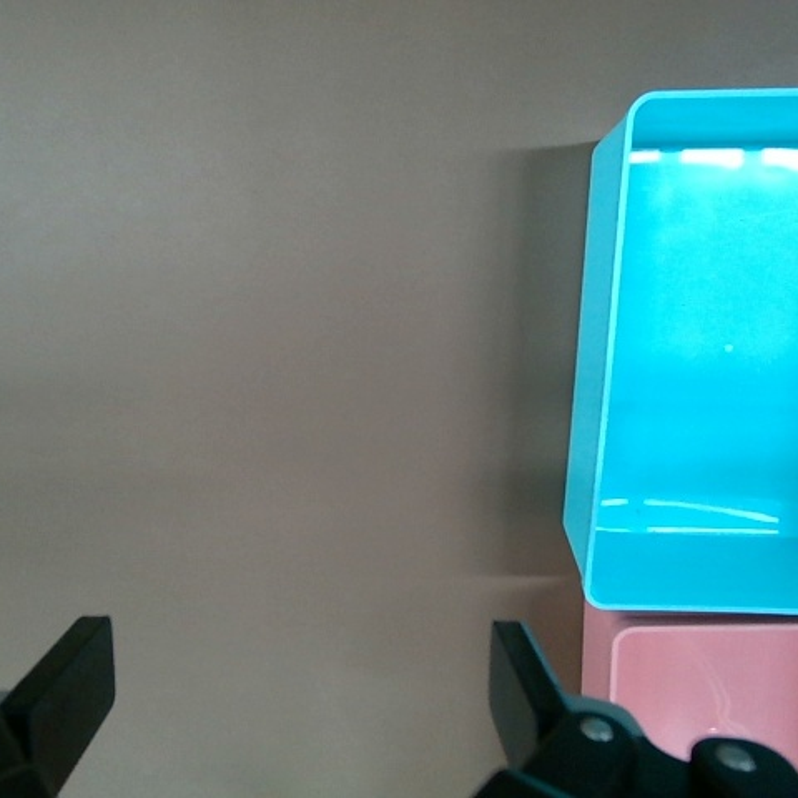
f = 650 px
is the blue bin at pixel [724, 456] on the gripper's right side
yep
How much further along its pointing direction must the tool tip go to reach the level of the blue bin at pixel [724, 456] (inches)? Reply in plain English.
Depth-wise, along the approach, the blue bin at pixel [724, 456] lies in front of the fingers by 12.9 inches.
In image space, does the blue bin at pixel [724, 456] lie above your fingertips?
Yep.
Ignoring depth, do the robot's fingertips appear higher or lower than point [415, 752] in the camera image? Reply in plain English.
In the camera image, the robot's fingertips appear higher than point [415, 752].
